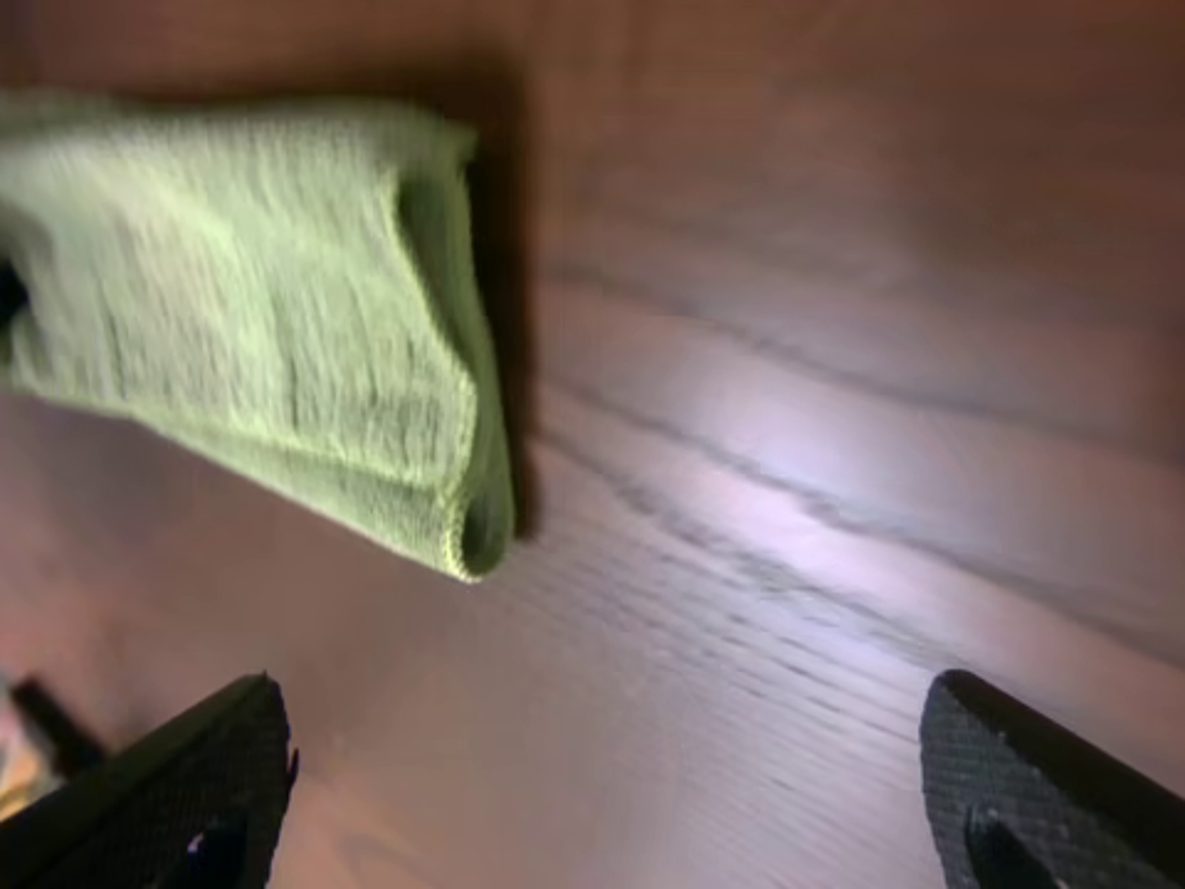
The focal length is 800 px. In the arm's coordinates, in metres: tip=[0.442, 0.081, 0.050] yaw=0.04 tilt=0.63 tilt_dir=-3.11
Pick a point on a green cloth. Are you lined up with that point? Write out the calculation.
Green cloth: pixel (233, 243)
Going straight down, the gripper lands at: (808, 522)
Offset right in the image ≈ -0.155 m
Offset up in the image ≈ 0.032 m
Image right, in the arm's axes = (cos(yaw), sin(yaw)) = (cos(0.04), sin(0.04)) = (0.999, 0.040)
Image up, in the arm's axes = (-sin(yaw), cos(yaw)) = (-0.040, 0.999)
Move = offset right × image right + offset up × image up = -0.155 × (0.999, 0.040) + 0.032 × (-0.040, 0.999) = (-0.156, 0.026) m
Goal = tip + move = (0.442, 0.081) + (-0.156, 0.026) = (0.286, 0.107) m
Length of the move = √((-0.156)² + 0.026²) = 0.158 m
Lined up (within 0.02 m)? 0.158 ≥ 0.02, so no
